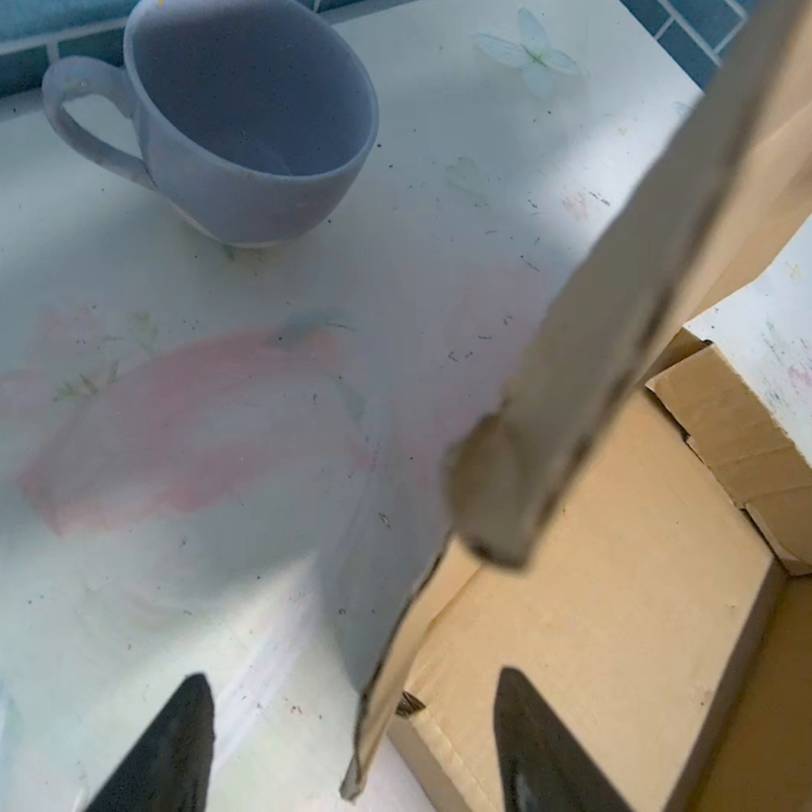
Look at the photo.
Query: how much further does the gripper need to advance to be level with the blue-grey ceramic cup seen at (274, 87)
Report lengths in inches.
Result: 10.8
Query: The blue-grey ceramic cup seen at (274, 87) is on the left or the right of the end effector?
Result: left
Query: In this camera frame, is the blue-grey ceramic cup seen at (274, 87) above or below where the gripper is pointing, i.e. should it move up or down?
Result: up
